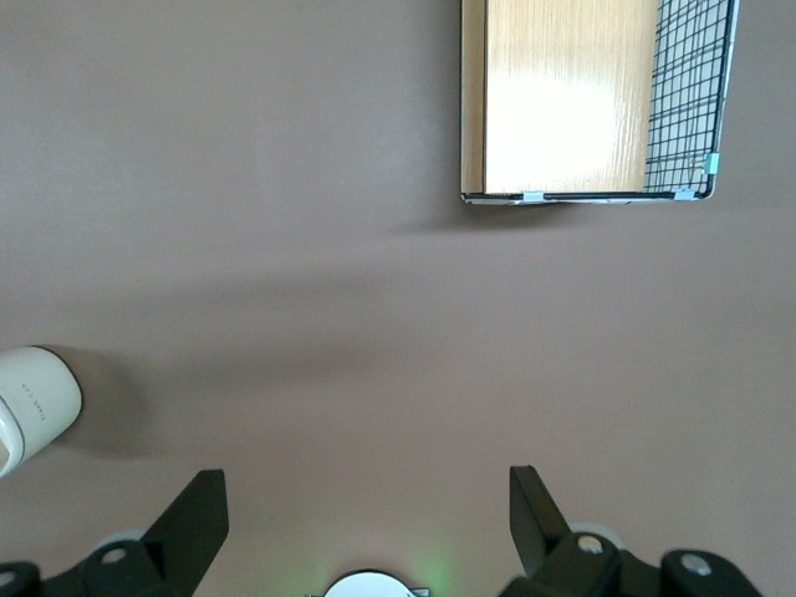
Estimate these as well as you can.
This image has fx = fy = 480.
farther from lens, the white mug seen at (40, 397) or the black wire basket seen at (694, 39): white mug
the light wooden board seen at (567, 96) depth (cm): 43.9
